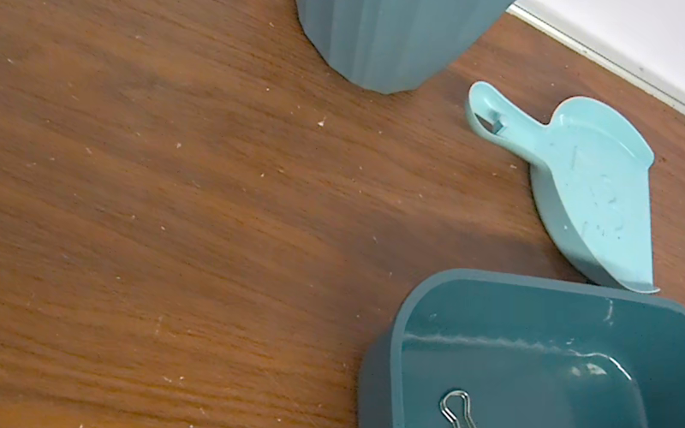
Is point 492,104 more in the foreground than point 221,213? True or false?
False
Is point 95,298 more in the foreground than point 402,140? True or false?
True
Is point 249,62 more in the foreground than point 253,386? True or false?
False
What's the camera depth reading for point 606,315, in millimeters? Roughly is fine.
It's roughly 355mm from the lens.
